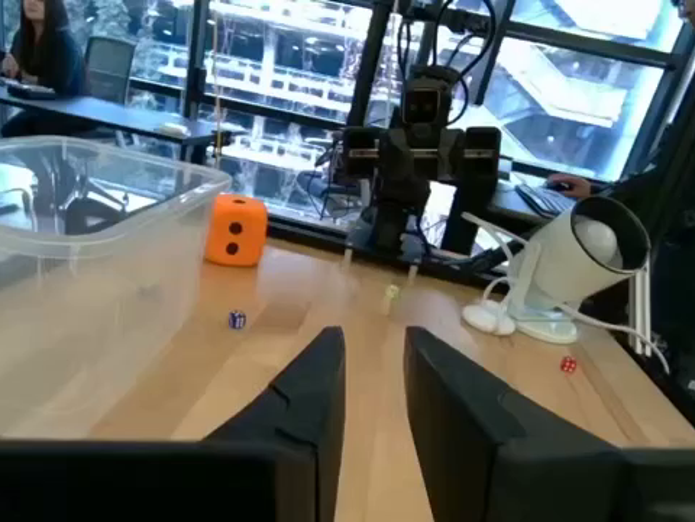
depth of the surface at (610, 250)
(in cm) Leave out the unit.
67.9

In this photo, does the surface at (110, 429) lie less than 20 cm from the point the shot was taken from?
No

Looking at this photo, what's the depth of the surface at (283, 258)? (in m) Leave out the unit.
0.718

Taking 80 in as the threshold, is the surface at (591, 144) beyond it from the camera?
Yes

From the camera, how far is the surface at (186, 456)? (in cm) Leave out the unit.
3.5

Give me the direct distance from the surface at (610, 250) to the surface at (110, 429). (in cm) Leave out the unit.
66.1

